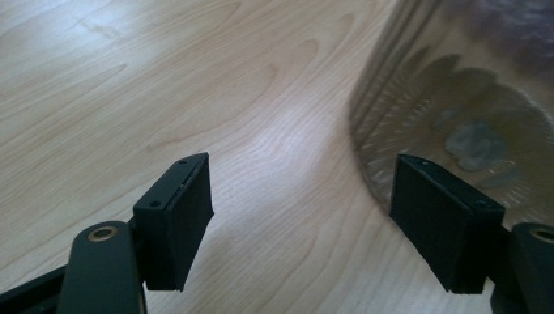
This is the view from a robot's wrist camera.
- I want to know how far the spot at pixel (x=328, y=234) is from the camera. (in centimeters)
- Approximately 14.8 centimeters.
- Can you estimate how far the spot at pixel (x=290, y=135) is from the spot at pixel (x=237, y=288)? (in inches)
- Approximately 3.5 inches.
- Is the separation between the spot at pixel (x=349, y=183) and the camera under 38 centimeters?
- Yes.
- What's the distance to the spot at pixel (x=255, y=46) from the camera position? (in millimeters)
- Approximately 200 millimeters.
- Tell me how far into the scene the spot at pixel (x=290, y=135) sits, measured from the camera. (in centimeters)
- Approximately 17.1 centimeters.
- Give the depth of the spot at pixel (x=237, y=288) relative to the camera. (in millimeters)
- Approximately 131 millimeters.
